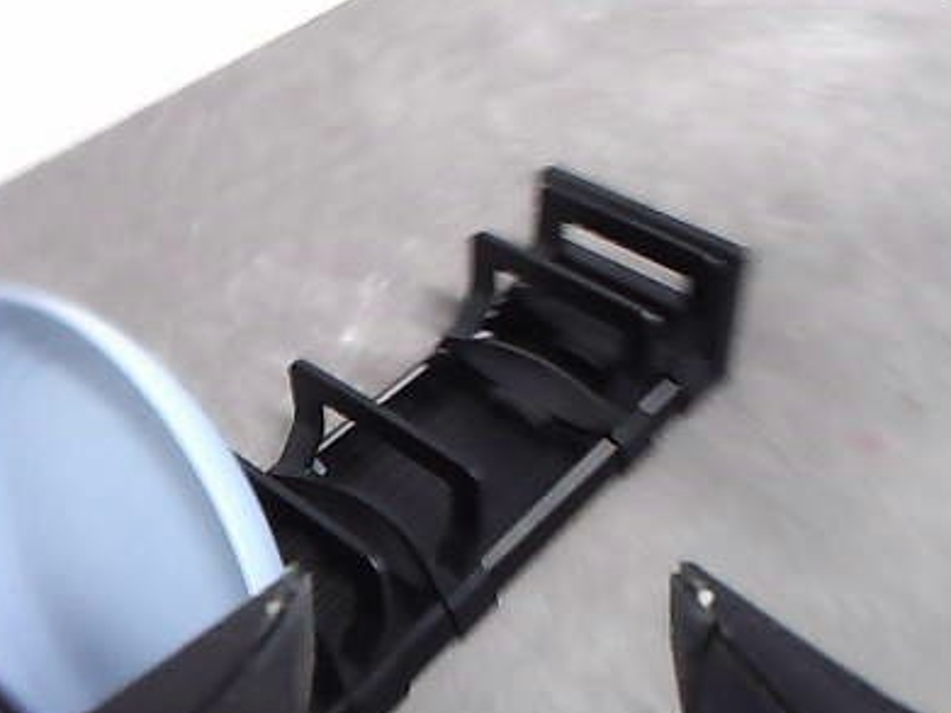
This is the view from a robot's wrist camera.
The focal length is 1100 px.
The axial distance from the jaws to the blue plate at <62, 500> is 9.1 inches.
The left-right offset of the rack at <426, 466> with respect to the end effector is 1.0 inches to the left.
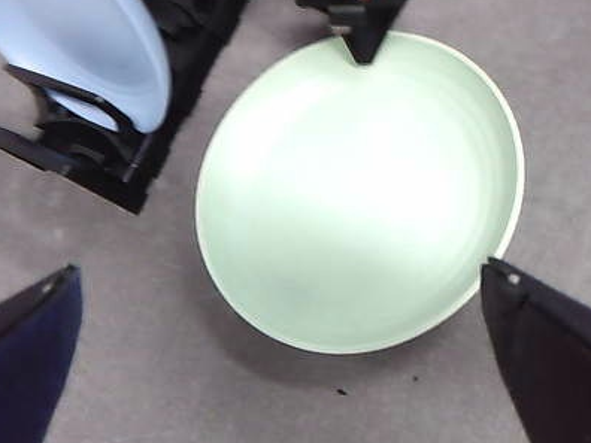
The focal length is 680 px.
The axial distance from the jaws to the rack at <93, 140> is 14.0 inches.
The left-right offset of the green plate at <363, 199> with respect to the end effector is 1.9 inches to the right.
